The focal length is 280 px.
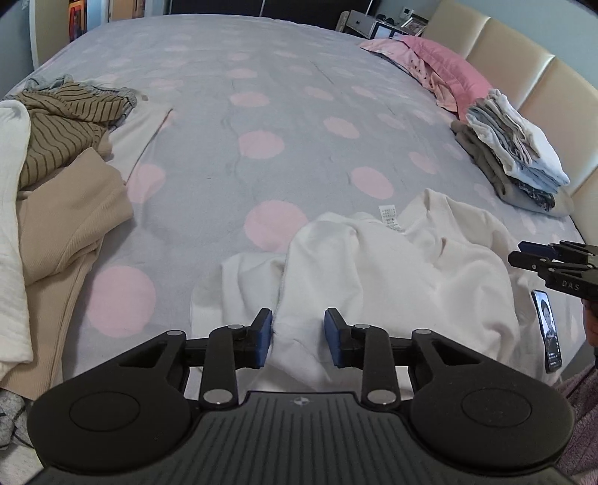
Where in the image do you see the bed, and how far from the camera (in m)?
(232, 157), 0.349 m

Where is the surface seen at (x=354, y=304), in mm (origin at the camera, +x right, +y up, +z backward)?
(34, -35, -175)

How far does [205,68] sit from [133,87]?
0.587ft

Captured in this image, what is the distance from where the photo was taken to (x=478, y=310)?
204 millimetres

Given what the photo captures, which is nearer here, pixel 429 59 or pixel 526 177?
pixel 526 177

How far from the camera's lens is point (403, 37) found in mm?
977

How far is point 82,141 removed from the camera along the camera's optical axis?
0.225 m

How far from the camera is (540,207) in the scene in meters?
0.547

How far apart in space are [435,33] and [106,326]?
205.6cm

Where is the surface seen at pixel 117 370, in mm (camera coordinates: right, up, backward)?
(-52, -34, -61)

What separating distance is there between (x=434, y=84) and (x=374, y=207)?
36.52 inches

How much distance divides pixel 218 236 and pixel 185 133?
0.196 meters

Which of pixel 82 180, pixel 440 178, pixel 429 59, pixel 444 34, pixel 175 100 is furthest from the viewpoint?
pixel 444 34

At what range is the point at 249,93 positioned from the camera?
474mm

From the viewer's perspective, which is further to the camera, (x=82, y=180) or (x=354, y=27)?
(x=354, y=27)

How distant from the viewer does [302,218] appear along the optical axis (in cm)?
31.6

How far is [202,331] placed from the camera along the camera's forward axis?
0.660 ft

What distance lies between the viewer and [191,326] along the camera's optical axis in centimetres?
20.8
